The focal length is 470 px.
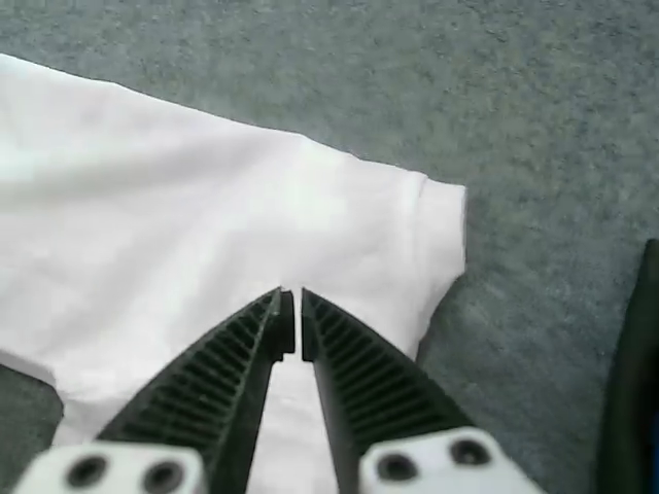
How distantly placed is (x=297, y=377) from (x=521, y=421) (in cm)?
10.3

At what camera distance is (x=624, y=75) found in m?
0.272

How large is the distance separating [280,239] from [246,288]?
0.096ft

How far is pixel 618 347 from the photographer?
0.718 ft

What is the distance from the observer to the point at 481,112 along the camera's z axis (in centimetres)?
25.9

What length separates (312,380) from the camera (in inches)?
8.32

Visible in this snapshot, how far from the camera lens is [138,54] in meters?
0.257

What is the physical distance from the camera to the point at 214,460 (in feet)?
0.251

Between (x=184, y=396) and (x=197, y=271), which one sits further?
(x=197, y=271)

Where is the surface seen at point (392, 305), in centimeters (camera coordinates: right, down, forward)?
(3.4, 3.0, 22.4)

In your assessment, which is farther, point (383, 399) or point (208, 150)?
point (208, 150)

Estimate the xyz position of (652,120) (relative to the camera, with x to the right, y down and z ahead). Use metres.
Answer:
(0.186, -0.068, 0.264)

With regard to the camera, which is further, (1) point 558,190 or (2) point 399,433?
(1) point 558,190

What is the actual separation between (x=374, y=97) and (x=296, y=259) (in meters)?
0.102

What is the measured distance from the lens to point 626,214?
0.245 m

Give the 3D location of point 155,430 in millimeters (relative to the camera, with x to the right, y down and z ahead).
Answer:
(-29, 33, 82)

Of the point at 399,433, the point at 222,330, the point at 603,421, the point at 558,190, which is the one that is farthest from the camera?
the point at 558,190

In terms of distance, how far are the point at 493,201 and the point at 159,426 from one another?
206 mm

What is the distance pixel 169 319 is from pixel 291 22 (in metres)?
0.179

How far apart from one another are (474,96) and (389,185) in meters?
0.075

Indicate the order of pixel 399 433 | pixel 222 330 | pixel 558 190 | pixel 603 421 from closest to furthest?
pixel 399 433 → pixel 222 330 → pixel 603 421 → pixel 558 190

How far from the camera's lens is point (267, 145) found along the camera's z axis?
0.246 meters

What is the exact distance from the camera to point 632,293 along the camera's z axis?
0.753 ft
